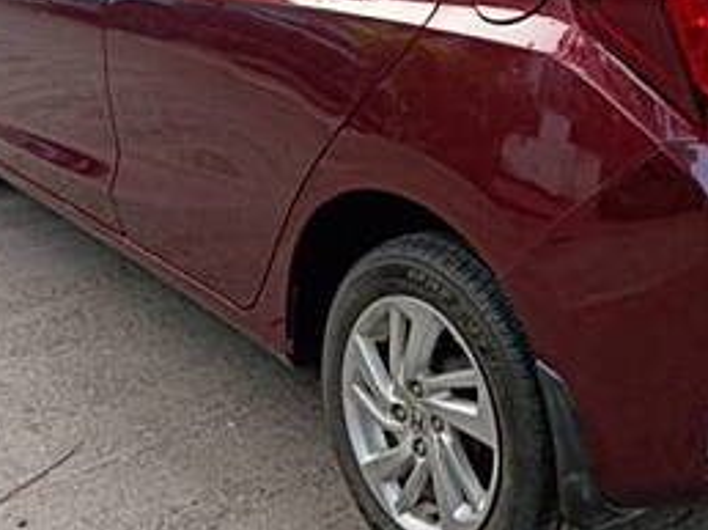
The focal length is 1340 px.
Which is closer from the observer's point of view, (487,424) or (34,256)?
(487,424)

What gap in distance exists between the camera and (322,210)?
2.49m

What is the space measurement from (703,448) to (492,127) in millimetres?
569

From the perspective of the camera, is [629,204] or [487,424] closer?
[629,204]

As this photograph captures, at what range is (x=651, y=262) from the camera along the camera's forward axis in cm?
185

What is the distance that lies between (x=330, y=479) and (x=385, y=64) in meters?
0.93

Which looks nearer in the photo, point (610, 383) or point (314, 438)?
point (610, 383)

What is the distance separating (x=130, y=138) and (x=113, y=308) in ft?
1.97

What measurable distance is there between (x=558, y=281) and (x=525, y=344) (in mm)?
168

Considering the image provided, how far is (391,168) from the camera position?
2.26 meters

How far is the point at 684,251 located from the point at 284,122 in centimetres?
95

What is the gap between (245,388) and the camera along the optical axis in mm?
3102

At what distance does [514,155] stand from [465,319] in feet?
1.05

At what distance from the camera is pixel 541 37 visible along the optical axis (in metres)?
1.94

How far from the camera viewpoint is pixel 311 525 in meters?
2.60

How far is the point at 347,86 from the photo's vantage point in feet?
7.63

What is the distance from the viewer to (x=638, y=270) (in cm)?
187

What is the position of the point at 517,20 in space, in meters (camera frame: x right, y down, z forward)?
(0.25, -0.37, 1.99)

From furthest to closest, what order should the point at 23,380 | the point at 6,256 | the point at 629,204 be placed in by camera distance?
the point at 6,256 > the point at 23,380 > the point at 629,204

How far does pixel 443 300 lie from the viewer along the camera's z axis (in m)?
2.22

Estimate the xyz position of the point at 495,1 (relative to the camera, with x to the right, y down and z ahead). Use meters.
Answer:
(0.22, -0.41, 2.03)

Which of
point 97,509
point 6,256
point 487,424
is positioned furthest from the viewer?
point 6,256

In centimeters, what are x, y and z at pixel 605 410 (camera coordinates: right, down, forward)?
(38, 22, 200)
